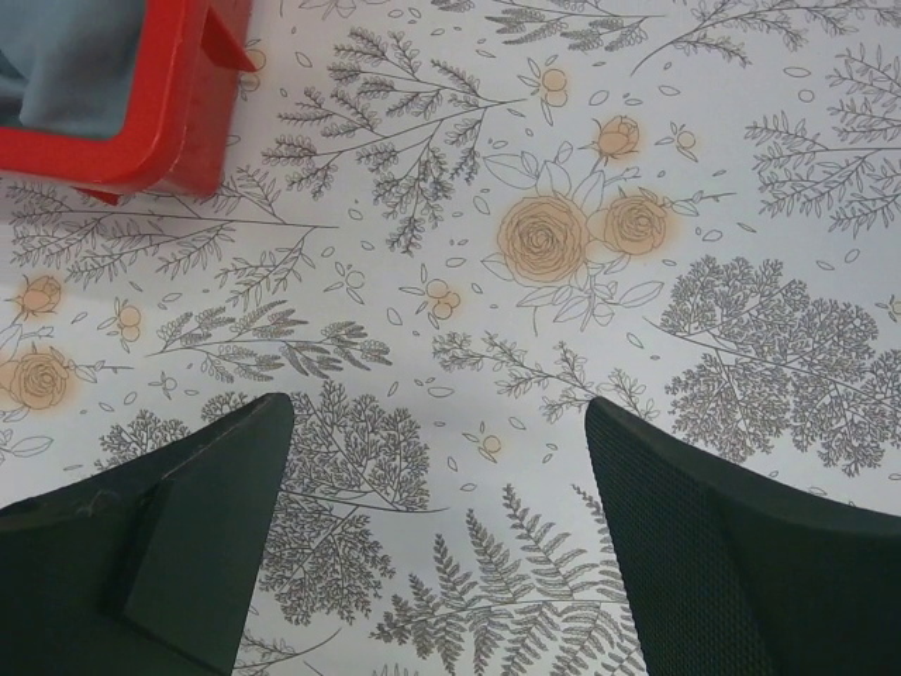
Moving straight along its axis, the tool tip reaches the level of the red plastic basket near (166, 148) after 3.1 inches.
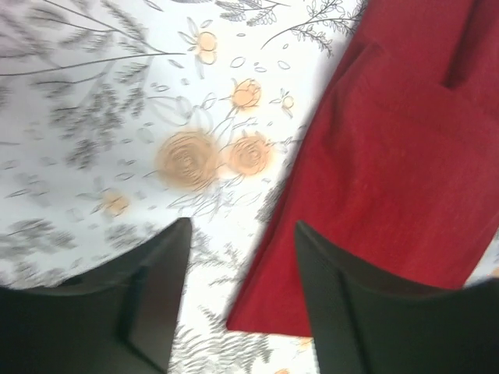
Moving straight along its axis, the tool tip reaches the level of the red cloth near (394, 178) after 3.1 inches.
